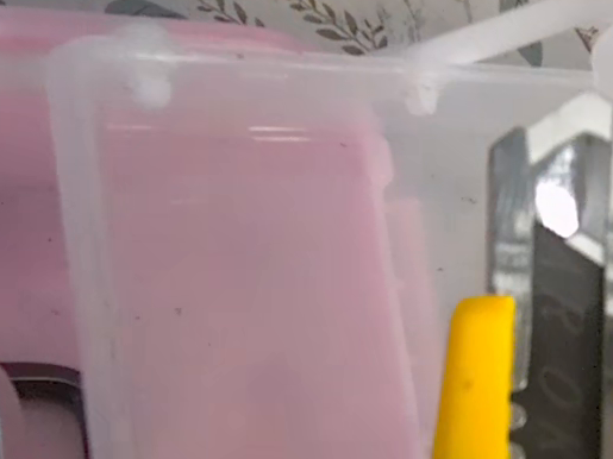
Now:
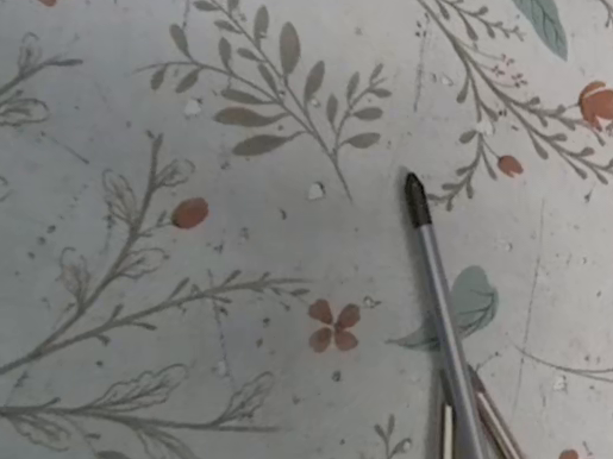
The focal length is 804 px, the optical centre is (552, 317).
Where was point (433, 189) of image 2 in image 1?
out of view
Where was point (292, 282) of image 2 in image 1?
out of view
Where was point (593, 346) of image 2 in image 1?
out of view
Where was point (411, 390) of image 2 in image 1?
out of view
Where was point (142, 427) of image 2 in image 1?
out of view
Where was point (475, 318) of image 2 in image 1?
out of view
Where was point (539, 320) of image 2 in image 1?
out of view
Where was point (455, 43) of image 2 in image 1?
out of view
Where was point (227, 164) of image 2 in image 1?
out of view
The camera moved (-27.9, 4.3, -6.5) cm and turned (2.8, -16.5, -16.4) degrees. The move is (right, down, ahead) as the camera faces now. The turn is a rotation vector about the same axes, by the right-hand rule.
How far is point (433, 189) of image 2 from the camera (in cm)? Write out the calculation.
Same point in image 1: out of view, so can't triangulate
Estimated depth ≈ 19.7 cm
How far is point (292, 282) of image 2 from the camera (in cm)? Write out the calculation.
Same point in image 1: out of view, so can't triangulate
Estimated depth ≈ 18.3 cm
